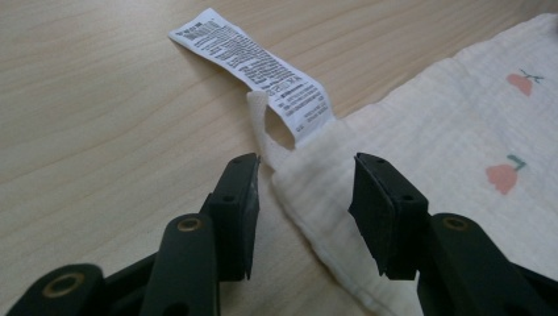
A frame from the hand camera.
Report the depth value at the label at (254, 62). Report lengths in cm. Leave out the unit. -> 14.8
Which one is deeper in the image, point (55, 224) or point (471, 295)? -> point (55, 224)
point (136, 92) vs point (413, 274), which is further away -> point (136, 92)
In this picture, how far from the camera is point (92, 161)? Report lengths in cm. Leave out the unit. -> 10.9
